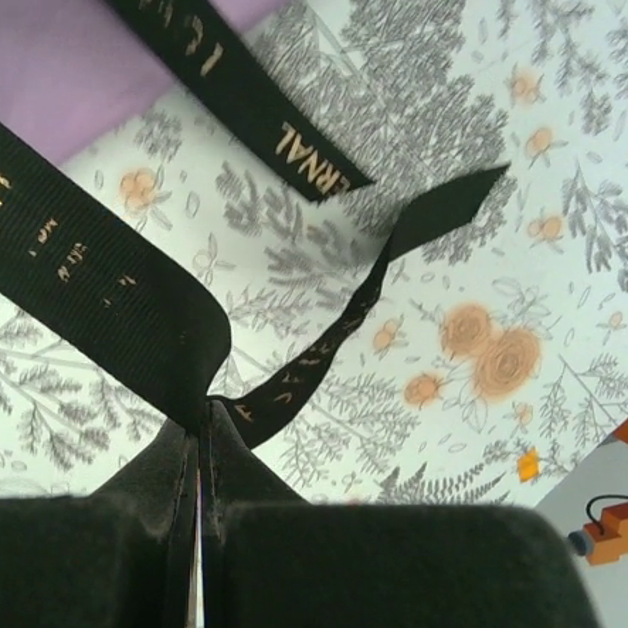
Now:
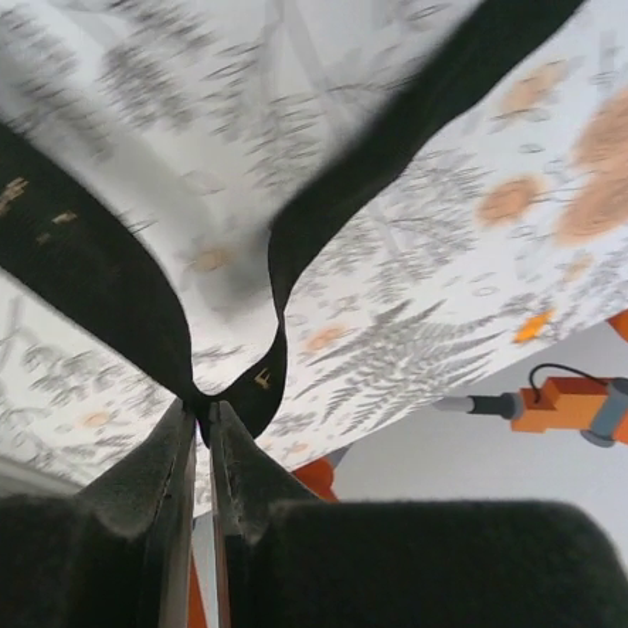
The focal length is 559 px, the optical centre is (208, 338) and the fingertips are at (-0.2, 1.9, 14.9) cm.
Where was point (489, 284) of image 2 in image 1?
[455, 442]
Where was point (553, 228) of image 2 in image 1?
[474, 395]
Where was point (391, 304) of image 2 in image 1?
[385, 472]
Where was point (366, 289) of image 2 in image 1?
[360, 466]
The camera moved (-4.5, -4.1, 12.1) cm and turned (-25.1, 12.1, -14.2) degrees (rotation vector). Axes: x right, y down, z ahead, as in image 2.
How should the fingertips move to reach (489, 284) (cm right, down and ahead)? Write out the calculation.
Same point in image 1: (455, 442)
Lens distortion: small
Without the rotation = (455, 442) rotated by (25.1, -12.1, 14.2) degrees = (322, 236)
Disparity in x = 322 - 489 = -167 px
Pixels from centre = 322 - 208 = 114 px
Depth = (focal length · move right - pixels from centre · move ahead) / disparity = (559 · (-4.5) - 114 · 12.1) / (-167) = (-2515.5 - 1379.4) / (-167) = -3894.9 / (-167) = 23.3 cm
Right of the camera = (x - centre x) · depth / focal length = (489 - 208) · 23.3 / 559 = 11.7 cm
Down from the camera = (y - centre y) · depth / focal length = (284 - 338) · 23.3 / 559 = -2.3 cm
From the fingertips = (right, down, depth) - fingertips = (11.7, -2.3, 23.3) - (-0.2, 1.9, 14.9) = (11.9, -4.2, 8.4) cm
Would the fingertips close on that exact spot? no
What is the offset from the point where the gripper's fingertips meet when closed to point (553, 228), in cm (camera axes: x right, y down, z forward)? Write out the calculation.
Same point in image 1: (474, 395)
Lens distortion: small
Without the rotation = (474, 395) rotated by (25.1, -12.1, 14.2) degrees = (355, 198)
Disparity in x = 355 - 553 = -198 px
Pixels from centre = 355 - 208 = 147 px
Depth = (focal length · move right - pixels from centre · move ahead) / disparity = (559 · (-4.5) - 147 · 12.1) / (-198) = (-2515.5 - 1778.7) / (-198) = -4294.2 / (-198) = 21.7 cm
Right of the camera ≈ 13.6 cm
Down from the camera ≈ -4.3 cm
From the fingertips = (right, down, depth) - fingertips = (13.6, -4.3, 21.7) - (-0.2, 1.9, 14.9) = (13.8, -6.2, 6.8) cm
Would the fingertips close on that exact spot? no
